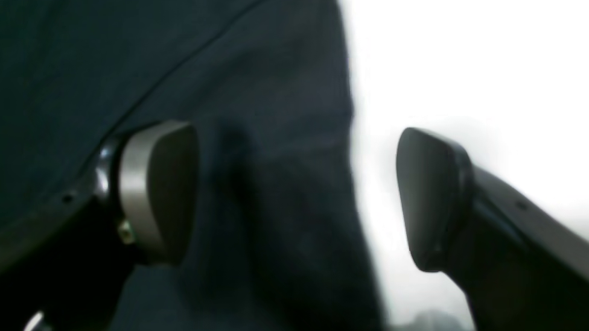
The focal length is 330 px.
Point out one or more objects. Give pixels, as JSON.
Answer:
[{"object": "cloth", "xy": [87, 52]}]

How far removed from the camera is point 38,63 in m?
0.217

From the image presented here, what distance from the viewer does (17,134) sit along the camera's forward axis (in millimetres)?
220

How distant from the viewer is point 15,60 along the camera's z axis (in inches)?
8.66

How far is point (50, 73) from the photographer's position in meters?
0.216

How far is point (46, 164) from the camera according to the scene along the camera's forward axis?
21.6 centimetres

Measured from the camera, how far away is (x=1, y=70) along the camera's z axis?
8.72 inches
